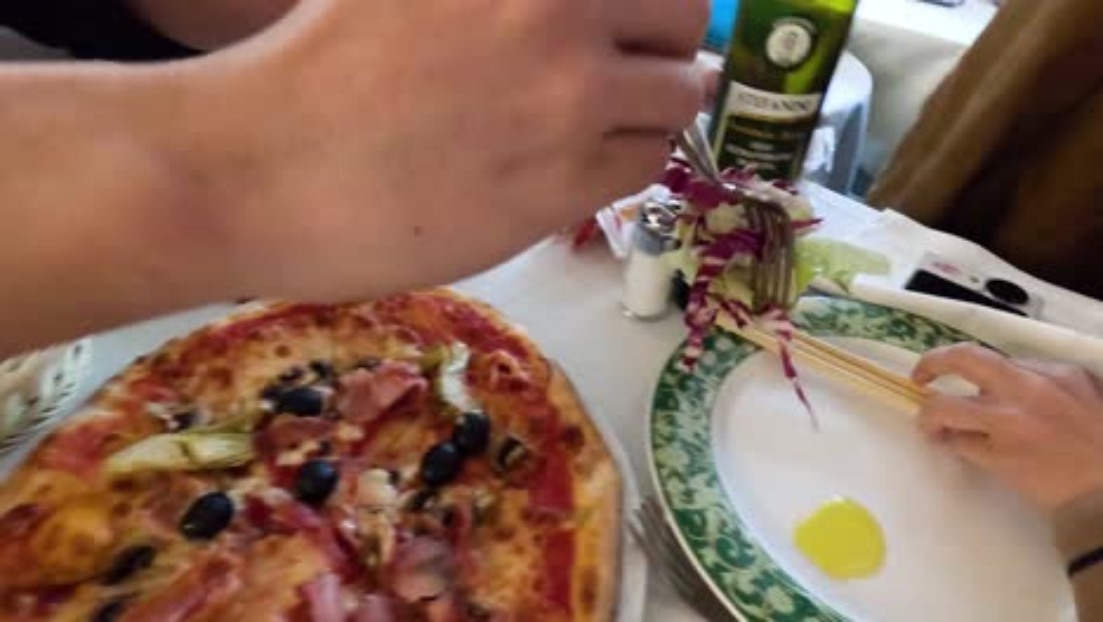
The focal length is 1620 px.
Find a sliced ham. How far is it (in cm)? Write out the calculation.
Position in the image: (378, 389)
Opposite edges: (338, 408), (420, 371)
Size in the image = sqrt((420 - 338)**2 + (408 - 371)**2) = 90 px
Actual size ~ 5.3 cm
Depth = focal length * actual size / size in the image = 1620 * 5.3 / 90 = 95.4 cm
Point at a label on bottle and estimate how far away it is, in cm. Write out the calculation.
Position in the image: (767, 130)
Opposite edges: (720, 135), (814, 123)
Size in the image = sqrt((814 - 720)**2 + (135 - 123)**2) = 95 px
Actual size ~ 6.6 cm
Depth = focal length * actual size / size in the image = 1620 * 6.6 / 95 = 112.5 cm
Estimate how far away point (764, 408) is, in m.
0.97
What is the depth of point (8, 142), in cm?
67.9
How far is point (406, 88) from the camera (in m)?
0.68
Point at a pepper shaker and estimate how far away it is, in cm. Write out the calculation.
Position in the image: (649, 262)
Opposite edges: (642, 319), (658, 203)
Size in the image = sqrt((658 - 642)**2 + (319 - 203)**2) = 117 px
Actual size ~ 7.5 cm
Depth = focal length * actual size / size in the image = 1620 * 7.5 / 117 = 103.8 cm
